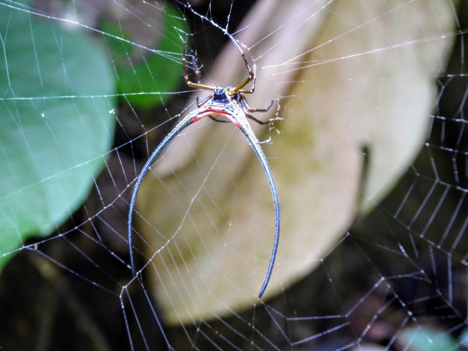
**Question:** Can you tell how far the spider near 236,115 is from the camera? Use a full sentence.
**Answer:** From where the picture was taken, the spider near 236,115 is about 66 mm away.

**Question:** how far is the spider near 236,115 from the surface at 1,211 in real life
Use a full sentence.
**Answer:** The segment joining the surface at 1,211 and the spider near 236,115 has a length of 33 mm.

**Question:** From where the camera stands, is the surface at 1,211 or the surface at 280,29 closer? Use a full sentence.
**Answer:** The nearer to the camera, of the surface at 1,211 and the surface at 280,29, is the surface at 1,211.

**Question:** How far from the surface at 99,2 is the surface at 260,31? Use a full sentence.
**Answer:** The actual distance between the surface at 260,31 and the surface at 99,2 is close to 27 mm.

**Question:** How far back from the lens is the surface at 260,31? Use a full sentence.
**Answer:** The camera's distance to the surface at 260,31 comes out to 90 mm.

